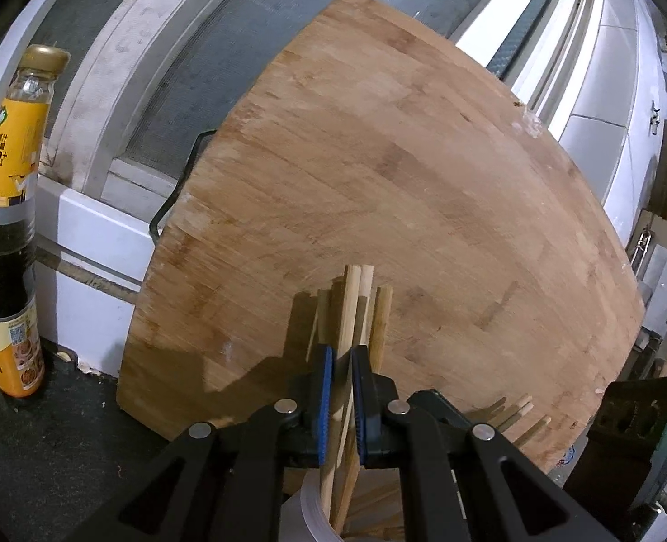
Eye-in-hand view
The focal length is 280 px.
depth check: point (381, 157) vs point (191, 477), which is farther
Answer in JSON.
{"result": "point (381, 157)"}
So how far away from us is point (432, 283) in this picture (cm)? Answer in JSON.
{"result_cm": 16.4}
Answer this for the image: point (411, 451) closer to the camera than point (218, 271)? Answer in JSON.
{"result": true}
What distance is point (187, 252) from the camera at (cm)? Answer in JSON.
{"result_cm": 15.0}
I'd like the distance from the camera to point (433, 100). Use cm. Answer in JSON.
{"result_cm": 14.4}
